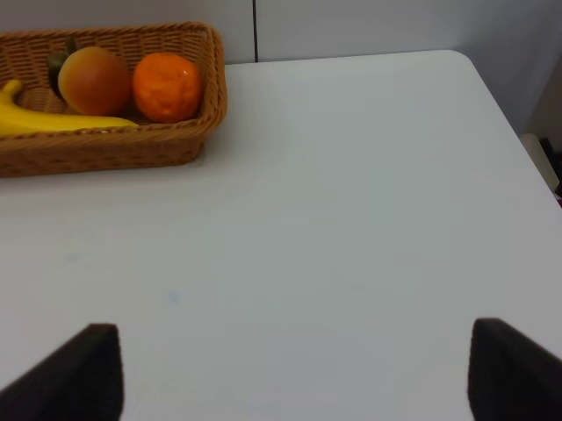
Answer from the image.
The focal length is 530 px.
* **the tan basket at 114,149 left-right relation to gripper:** left
